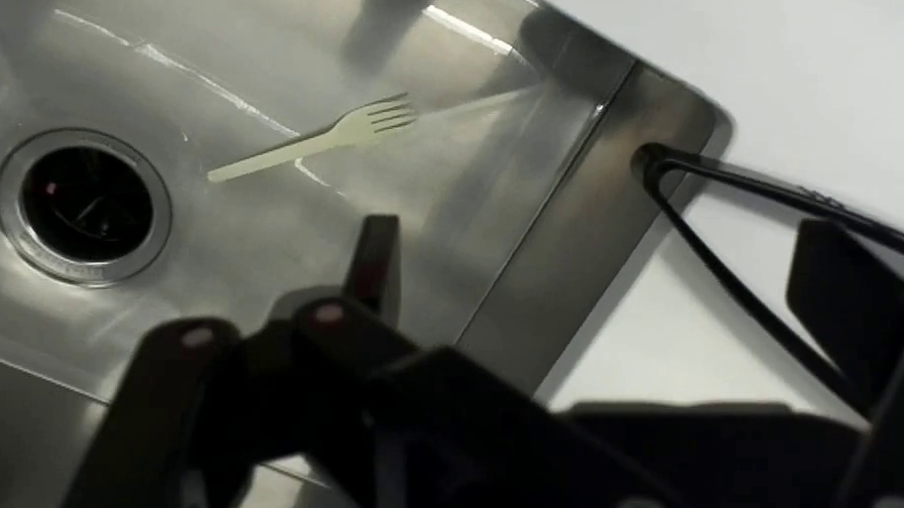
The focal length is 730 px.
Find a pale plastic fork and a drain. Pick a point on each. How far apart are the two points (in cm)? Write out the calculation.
Pale plastic fork: pixel (386, 116), depth ≈ 50.0 cm
Drain: pixel (81, 193), depth ≈ 51.4 cm
Offset in the image plane ≈ 22.3 cm
Depth offset = 51.4 - 50.0 = 1.4 cm
Total distance = √(offset in the image plane² + depth offset²) = √(22.3² + 1.4²) = 22.3 cm
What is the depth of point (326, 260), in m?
0.537
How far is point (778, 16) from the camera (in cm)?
31.8
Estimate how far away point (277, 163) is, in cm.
50.9
